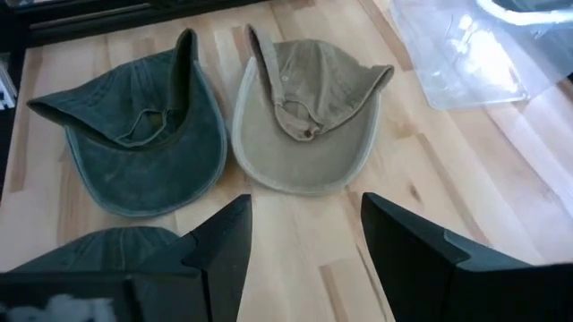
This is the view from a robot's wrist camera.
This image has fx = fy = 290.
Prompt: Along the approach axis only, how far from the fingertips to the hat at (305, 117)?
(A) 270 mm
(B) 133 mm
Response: (A) 270 mm

